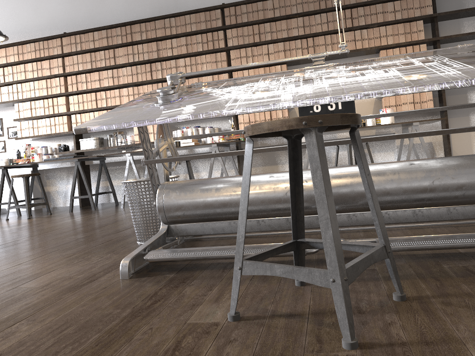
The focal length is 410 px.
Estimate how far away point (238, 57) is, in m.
5.25
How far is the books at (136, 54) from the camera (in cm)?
559.2
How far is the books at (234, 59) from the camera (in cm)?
530.5
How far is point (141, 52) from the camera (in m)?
5.54
